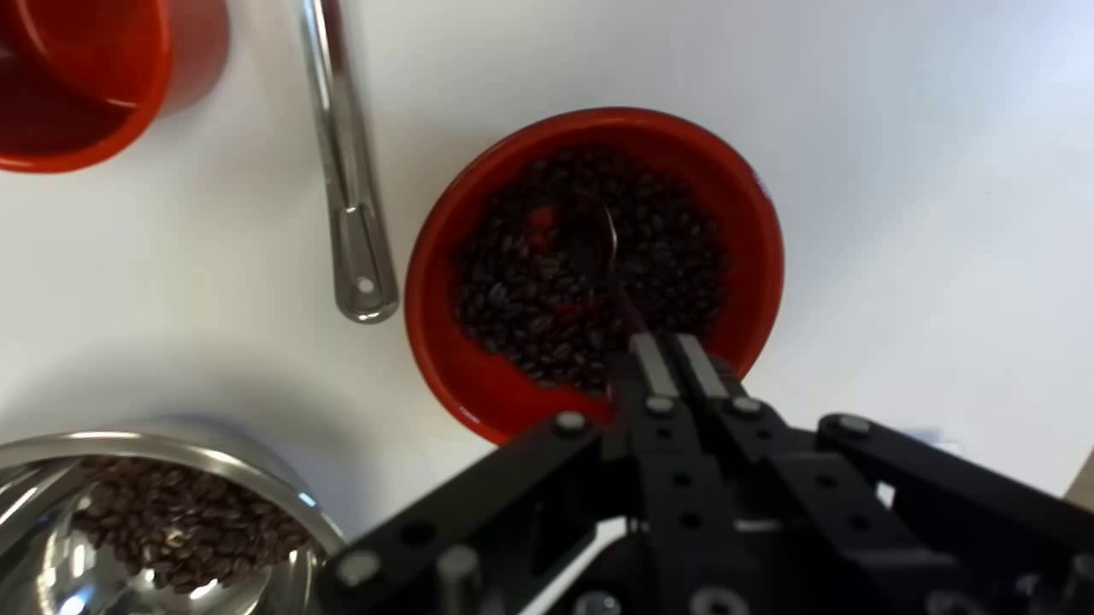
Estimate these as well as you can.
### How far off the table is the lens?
about 0.292 m

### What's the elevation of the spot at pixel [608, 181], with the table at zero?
about 0.037 m

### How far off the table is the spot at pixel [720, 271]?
about 0.049 m

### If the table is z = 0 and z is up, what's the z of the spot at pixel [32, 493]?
about 0.031 m

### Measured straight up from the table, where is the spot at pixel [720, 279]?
about 0.050 m

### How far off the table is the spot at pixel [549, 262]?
about 0.035 m

